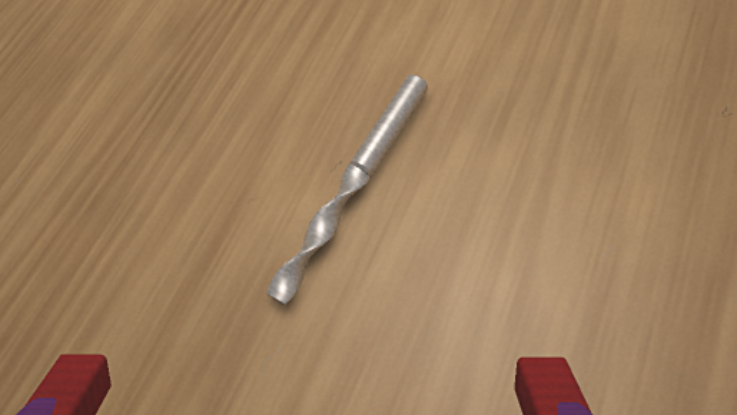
1. State the distance between the gripper fingertips and the drill bit.
[A] 109 mm
[B] 78 mm
A
2. gripper cam: up or down to line up with pixel (163, 374)?
[A] up
[B] down
B
3. What's the range from the camera to pixel (218, 369)?
[A] 112 mm
[B] 60 mm
[C] 207 mm
[D] 384 mm
C
4. Along the approach vector, what's the offset from the TCP to pixel (163, 374)?
[A] 40 mm
[B] 124 mm
[C] 71 mm
[D] 23 mm
C
